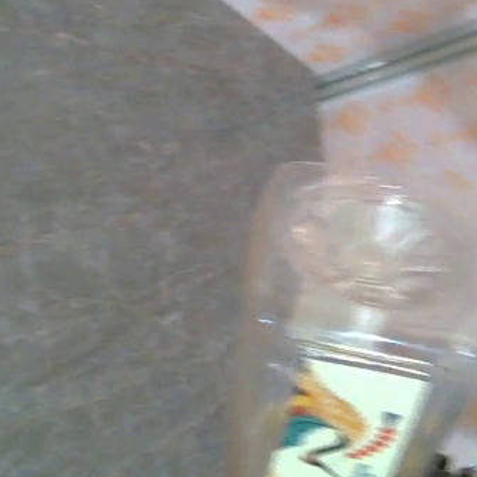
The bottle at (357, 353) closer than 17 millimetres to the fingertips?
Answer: no
